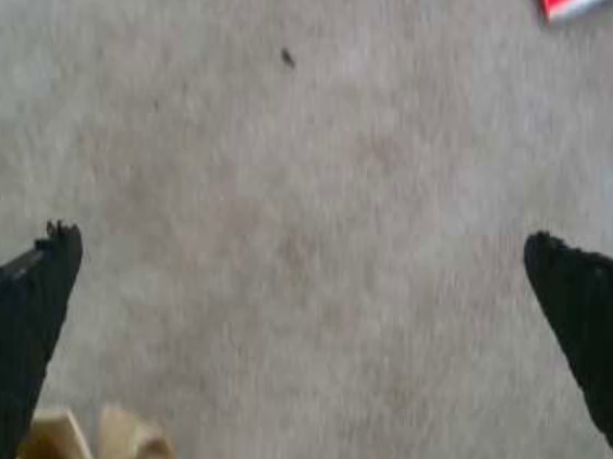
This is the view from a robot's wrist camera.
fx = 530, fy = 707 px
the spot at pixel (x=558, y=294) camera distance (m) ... 0.118
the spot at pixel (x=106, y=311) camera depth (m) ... 0.292
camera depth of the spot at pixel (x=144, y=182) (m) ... 0.320
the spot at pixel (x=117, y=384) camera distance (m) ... 0.282
